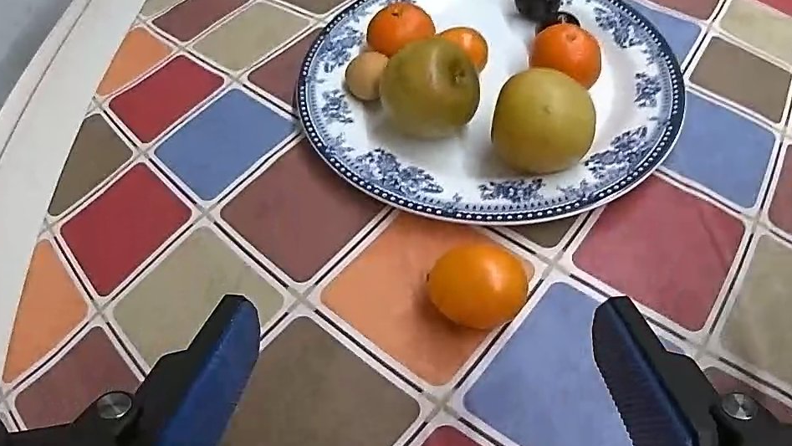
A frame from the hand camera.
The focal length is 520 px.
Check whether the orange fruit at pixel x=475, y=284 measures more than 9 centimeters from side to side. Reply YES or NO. NO
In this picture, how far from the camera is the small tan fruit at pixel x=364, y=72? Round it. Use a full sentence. The distance from the camera to the small tan fruit at pixel x=364, y=72 is 27 centimeters.
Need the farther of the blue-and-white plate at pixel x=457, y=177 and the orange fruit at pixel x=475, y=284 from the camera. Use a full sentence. Comparing the blue-and-white plate at pixel x=457, y=177 with the orange fruit at pixel x=475, y=284, the object at greater depth is the blue-and-white plate.
